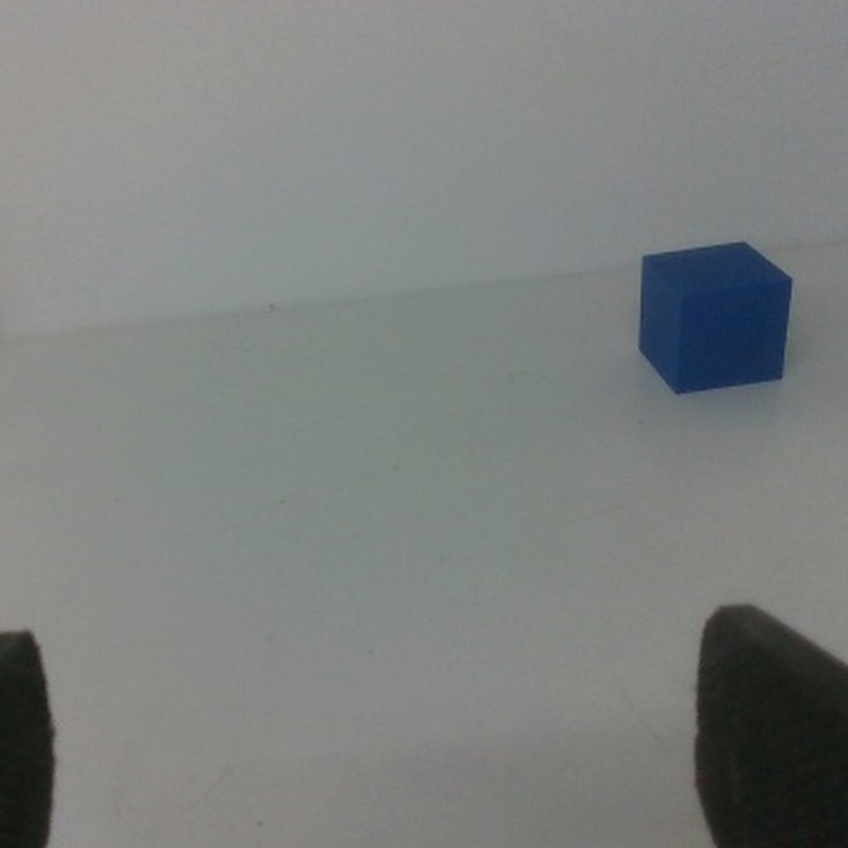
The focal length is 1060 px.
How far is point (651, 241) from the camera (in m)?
0.64
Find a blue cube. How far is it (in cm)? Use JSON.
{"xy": [717, 293], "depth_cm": 48.1}
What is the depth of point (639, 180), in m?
0.62
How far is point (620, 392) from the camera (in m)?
0.52
